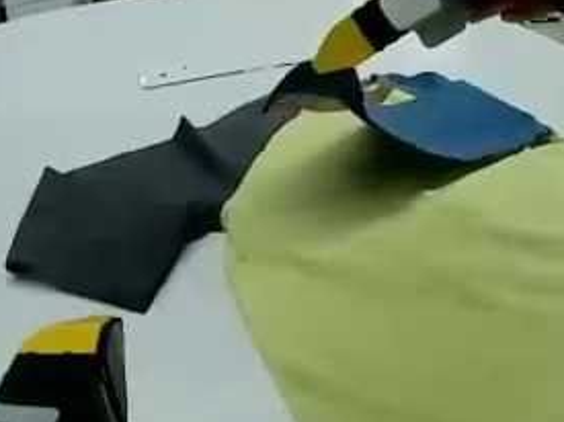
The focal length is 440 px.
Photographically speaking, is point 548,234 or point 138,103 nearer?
point 548,234

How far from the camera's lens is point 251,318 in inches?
9.75

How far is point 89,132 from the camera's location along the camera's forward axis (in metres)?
0.42

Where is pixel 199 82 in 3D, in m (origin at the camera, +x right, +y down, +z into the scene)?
(-0.104, -0.151, 0.507)

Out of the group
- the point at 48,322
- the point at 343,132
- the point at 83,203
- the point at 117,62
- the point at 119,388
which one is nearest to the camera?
the point at 119,388

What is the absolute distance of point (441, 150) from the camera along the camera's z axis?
0.36 meters

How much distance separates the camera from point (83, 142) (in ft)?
1.32

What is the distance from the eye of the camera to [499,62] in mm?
563

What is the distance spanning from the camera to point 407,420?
0.19 metres

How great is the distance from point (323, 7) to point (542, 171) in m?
0.61

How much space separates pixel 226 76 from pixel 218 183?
0.752ft

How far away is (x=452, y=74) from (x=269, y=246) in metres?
0.38

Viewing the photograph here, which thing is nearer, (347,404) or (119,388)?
(119,388)

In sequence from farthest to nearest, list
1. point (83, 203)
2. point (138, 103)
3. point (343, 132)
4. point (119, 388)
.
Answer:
1. point (138, 103)
2. point (343, 132)
3. point (83, 203)
4. point (119, 388)

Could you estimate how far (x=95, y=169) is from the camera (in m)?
0.36

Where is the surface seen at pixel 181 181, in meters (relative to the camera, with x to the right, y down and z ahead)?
(-0.082, -0.022, 0.344)

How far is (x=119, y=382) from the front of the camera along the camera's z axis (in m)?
0.10

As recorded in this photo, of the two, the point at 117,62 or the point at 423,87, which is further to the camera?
the point at 117,62

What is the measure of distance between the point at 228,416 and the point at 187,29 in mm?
640

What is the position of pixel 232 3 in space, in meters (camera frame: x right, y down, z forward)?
(-0.117, -0.424, 0.827)

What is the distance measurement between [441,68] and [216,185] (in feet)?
1.22

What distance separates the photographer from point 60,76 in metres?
0.55

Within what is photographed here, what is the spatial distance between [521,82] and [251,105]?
364 millimetres
